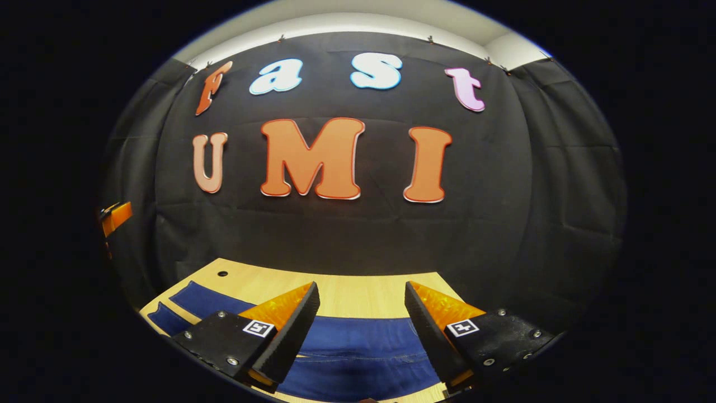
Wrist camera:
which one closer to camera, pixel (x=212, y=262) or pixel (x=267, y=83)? Pixel (x=267, y=83)
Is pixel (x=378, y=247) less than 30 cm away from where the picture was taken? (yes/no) No
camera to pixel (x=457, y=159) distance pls ~60.2 cm
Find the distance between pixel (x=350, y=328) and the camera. ~40.1 cm
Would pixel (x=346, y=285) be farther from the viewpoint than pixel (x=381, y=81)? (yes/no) Yes
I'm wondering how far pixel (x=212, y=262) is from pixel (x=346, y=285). ~68.8 cm
